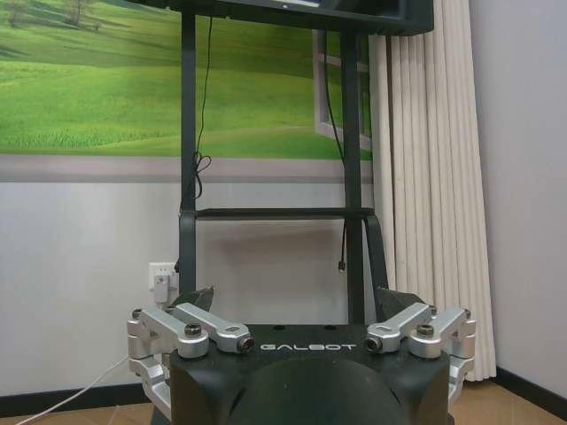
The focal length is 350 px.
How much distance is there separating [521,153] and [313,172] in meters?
0.65

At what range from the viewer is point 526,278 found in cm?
104.9

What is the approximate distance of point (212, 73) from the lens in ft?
3.81

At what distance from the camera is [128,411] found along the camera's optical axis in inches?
40.06

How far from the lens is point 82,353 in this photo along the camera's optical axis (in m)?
1.05

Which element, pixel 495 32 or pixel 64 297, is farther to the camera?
pixel 495 32

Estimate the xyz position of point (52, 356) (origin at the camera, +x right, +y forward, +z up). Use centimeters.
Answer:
(-67.4, 103.2, -42.8)

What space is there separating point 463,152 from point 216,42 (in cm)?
91.7

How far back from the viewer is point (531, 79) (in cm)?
102.7

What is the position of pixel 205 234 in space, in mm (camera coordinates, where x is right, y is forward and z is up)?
(-236, 1134, -65)

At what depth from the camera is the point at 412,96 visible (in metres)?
1.15

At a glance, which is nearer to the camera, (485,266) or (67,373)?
(67,373)

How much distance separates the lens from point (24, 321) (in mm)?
1024

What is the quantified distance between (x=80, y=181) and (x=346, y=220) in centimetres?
84.4

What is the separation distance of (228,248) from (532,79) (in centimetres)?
106.7

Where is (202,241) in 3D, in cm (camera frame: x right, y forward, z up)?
(-24.4, 113.1, -8.8)

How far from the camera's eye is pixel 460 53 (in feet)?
3.88

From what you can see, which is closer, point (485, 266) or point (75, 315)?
point (75, 315)

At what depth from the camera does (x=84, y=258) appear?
3.485 ft

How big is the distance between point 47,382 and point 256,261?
2.358 feet

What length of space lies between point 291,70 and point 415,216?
65.8cm
